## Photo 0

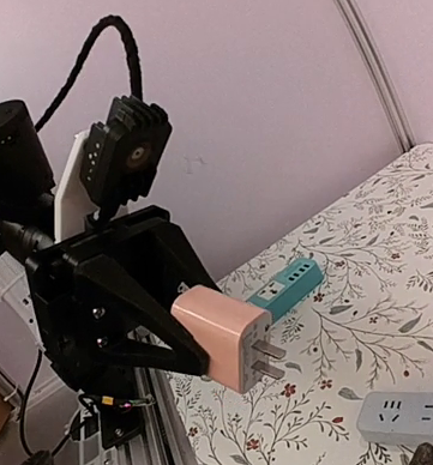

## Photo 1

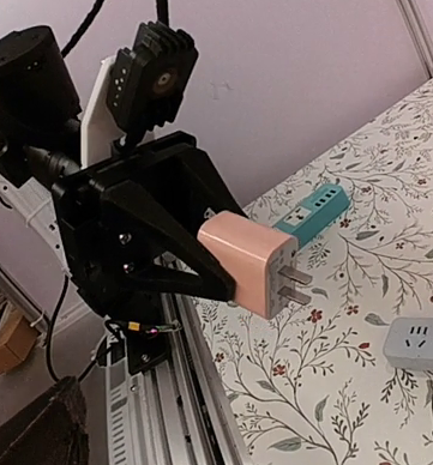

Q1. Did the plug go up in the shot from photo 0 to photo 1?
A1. yes

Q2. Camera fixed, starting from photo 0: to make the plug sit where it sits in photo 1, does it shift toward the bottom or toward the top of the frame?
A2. toward the top

